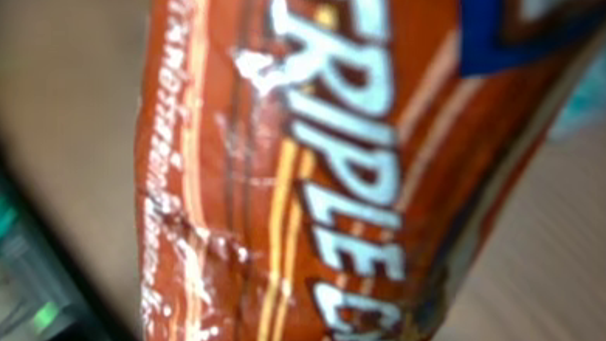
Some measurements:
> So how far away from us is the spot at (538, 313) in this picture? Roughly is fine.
Roughly 23 centimeters.
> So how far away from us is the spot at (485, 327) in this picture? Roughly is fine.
Roughly 24 centimeters.
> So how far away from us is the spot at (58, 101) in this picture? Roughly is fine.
Roughly 34 centimeters.
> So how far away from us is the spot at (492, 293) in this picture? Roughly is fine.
Roughly 23 centimeters.
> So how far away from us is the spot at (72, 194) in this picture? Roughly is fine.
Roughly 35 centimeters.
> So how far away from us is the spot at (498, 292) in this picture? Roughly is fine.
Roughly 23 centimeters.
